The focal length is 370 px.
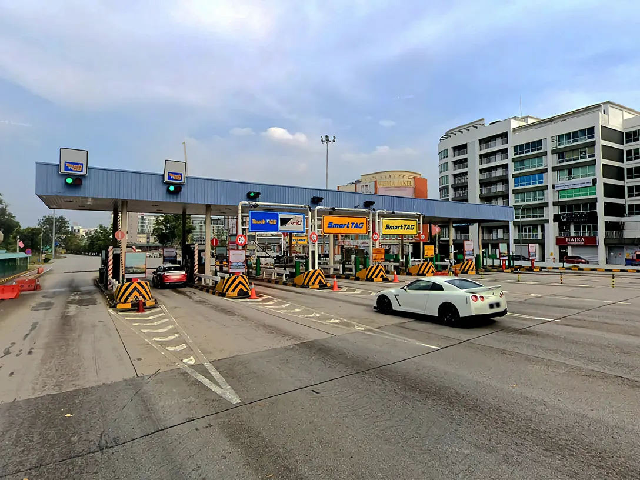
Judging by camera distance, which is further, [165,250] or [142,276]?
[165,250]

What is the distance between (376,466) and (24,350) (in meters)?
8.40

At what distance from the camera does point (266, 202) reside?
71.8 feet

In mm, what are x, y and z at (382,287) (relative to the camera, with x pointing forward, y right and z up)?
(20719, 3458, -2639)

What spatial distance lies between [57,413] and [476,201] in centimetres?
7346

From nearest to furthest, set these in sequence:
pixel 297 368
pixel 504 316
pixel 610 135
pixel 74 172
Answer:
pixel 297 368
pixel 504 316
pixel 74 172
pixel 610 135

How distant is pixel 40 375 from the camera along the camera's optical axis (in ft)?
21.3

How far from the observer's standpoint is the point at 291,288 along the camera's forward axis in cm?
2089

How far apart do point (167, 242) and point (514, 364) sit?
67.4m

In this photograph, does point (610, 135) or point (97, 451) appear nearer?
point (97, 451)

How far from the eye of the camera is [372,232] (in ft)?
84.9

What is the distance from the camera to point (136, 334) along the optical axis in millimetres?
9641

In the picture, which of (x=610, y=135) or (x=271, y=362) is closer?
(x=271, y=362)

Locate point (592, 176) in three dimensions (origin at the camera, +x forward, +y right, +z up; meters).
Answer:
(54.97, 40.22, 9.35)

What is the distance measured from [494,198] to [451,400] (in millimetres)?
72498

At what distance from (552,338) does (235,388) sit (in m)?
7.15

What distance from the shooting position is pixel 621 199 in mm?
55906

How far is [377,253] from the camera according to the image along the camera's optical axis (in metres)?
32.5

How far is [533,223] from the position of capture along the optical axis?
62719 millimetres

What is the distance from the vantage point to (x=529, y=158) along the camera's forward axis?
63.1 meters

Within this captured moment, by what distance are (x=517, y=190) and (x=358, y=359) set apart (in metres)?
67.5

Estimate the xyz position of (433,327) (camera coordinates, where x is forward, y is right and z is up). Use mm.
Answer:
(9773, 2992, -2312)

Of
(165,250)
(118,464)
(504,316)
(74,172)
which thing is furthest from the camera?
(165,250)
